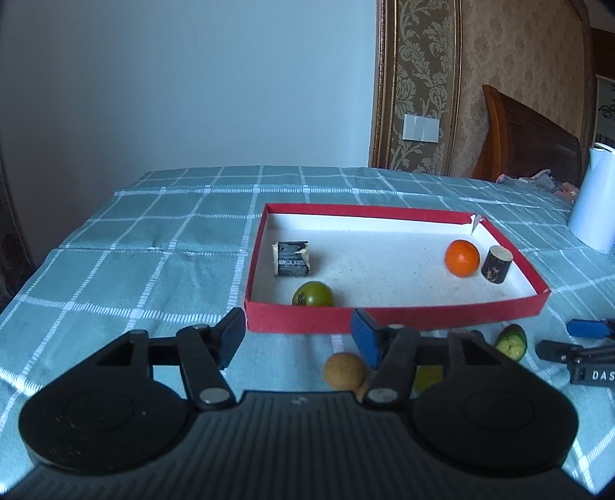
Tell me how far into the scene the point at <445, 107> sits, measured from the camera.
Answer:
About 35 inches
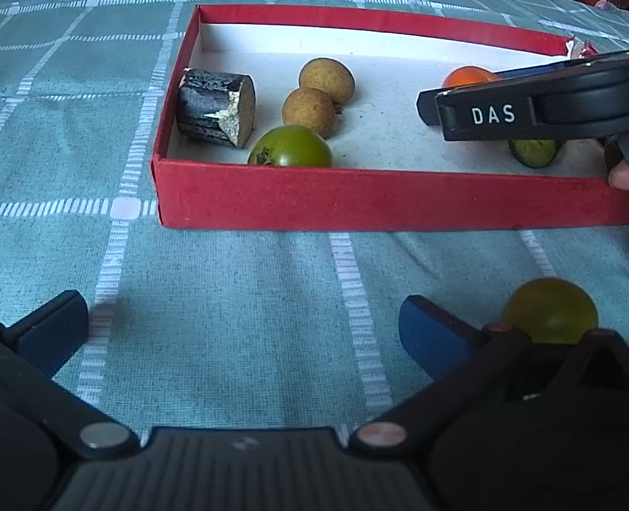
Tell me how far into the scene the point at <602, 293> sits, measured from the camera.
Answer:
About 7 inches
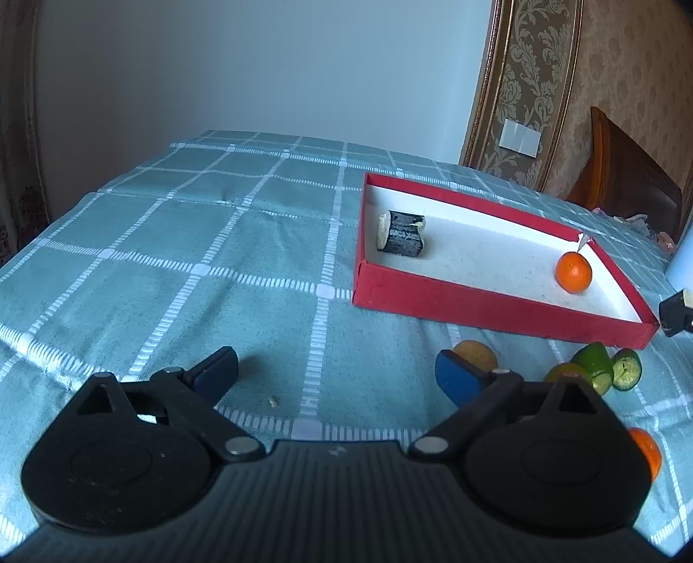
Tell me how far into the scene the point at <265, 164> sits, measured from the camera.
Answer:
About 17 inches
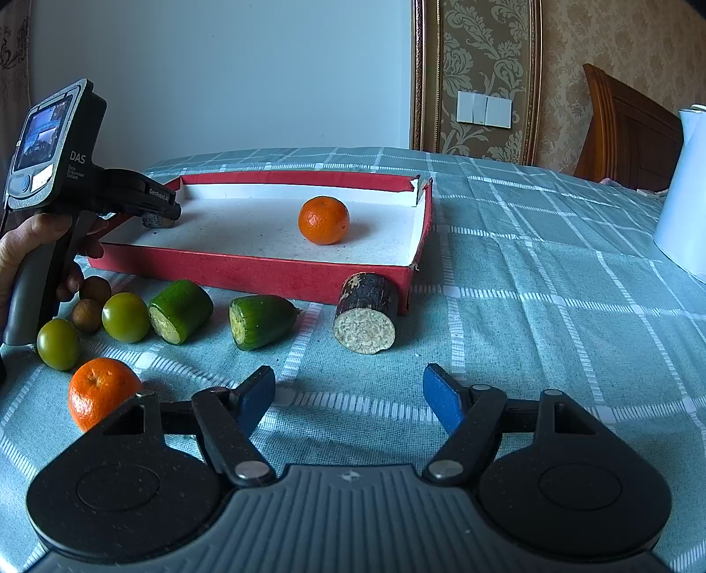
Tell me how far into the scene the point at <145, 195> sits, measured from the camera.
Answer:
About 9 inches
